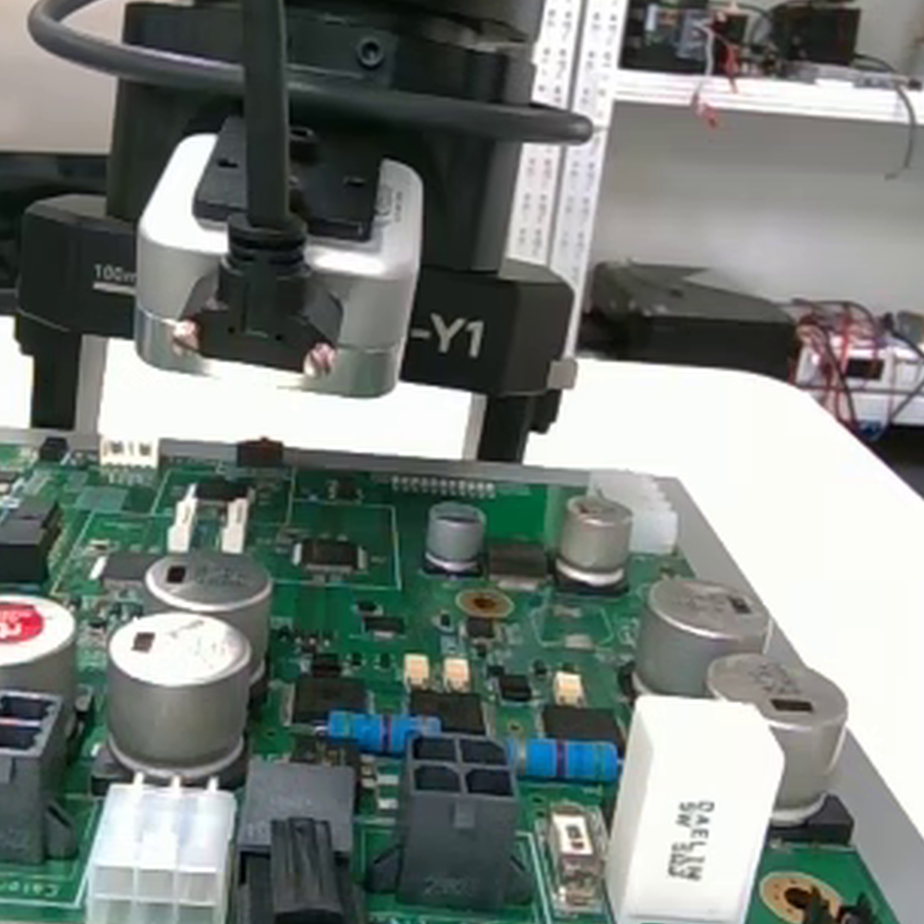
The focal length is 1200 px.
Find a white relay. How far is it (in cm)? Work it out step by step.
Position in the image: (679, 819)
Edge pixels: (614, 807), (766, 836)
Span in pixels = sqrt((766 - 614)^2 + (836 - 807)^2) = 155 px
Physical span ≈ 1.6 cm
Distance = focal length * physical span / span in pixels = 1200 * 1.6 / 155 = 12.4 cm
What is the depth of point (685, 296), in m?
2.648
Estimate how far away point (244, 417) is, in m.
0.701
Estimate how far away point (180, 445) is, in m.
0.265
